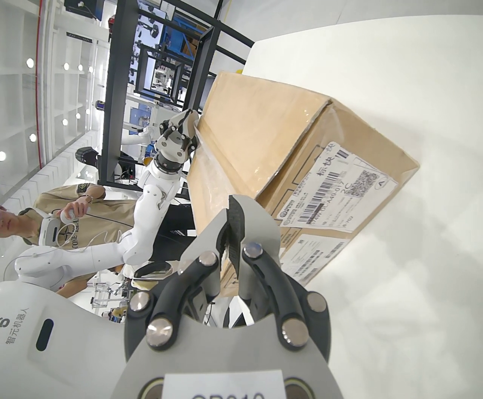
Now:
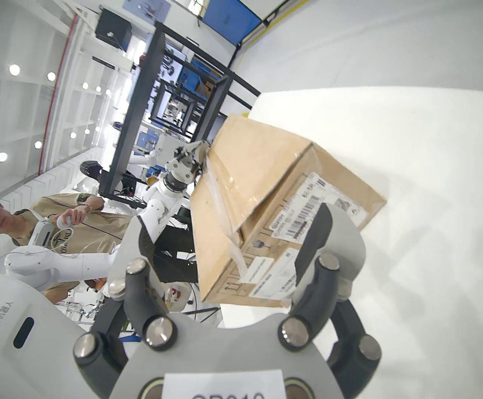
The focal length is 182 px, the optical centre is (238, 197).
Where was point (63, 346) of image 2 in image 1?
[86, 338]
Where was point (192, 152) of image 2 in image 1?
[179, 125]
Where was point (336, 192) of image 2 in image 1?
[360, 163]
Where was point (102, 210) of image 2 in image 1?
[105, 198]
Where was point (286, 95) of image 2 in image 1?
[284, 43]
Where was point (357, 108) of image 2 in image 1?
[376, 47]
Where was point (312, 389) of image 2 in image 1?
on the gripper
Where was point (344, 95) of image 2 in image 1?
[358, 32]
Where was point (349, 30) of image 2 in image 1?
out of view
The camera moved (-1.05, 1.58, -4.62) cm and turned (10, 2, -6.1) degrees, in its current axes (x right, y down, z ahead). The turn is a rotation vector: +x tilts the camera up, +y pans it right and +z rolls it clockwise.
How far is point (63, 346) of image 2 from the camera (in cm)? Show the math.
Same point in image 1: (86, 338)
Lens distortion: too large to triangulate
Depth by eye ≈ 37.8 cm
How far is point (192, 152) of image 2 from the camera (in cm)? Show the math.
Same point in image 1: (179, 125)
Lens distortion: small
Corrected for the turn = (179, 125) rotated by (-10, -2, 6.1) degrees = (181, 153)
Shift in x = 181 - 192 = -11 px
Pixels from centre = 181 - 238 = -57 px
Depth = (focal length * move right - pixels from centre * move ahead) / shift = (182 * (-1.05) - (-57) * (-4.62)) / (-11) = (-191.1 - 263.34) / (-11) = -454.44 / (-11) = 41.3 cm
